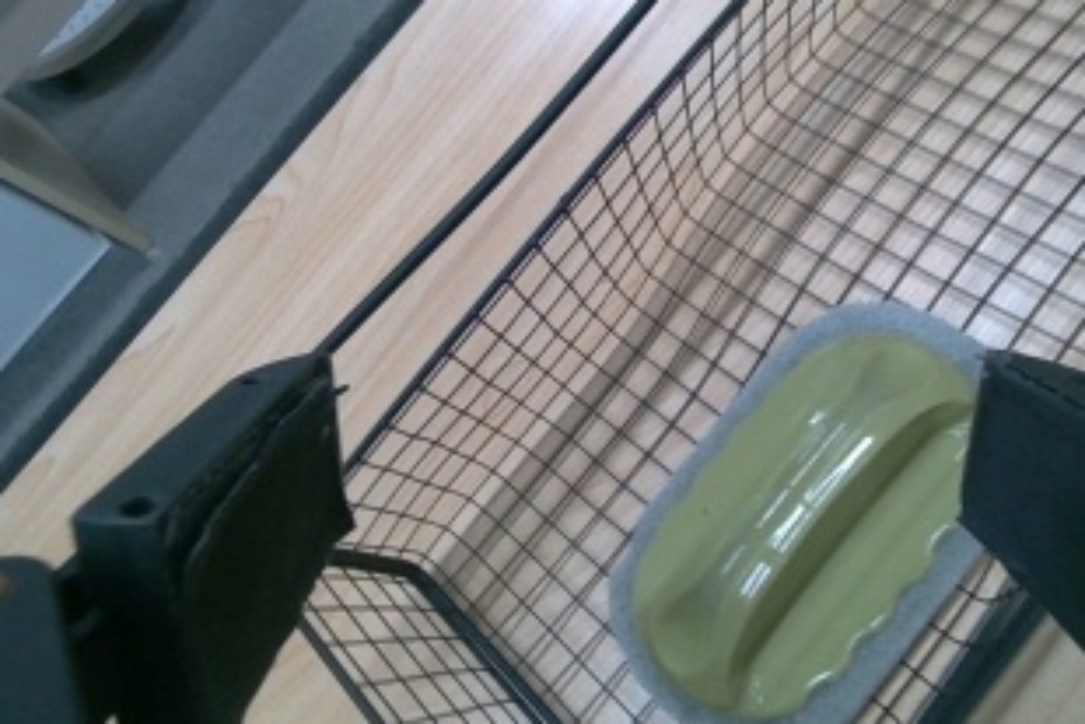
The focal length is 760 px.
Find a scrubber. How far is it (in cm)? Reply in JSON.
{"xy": [799, 557], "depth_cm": 19.1}
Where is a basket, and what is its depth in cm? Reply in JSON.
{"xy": [974, 127], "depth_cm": 25.7}
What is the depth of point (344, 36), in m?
1.31
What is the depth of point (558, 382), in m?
0.28
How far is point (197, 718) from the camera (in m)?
0.07
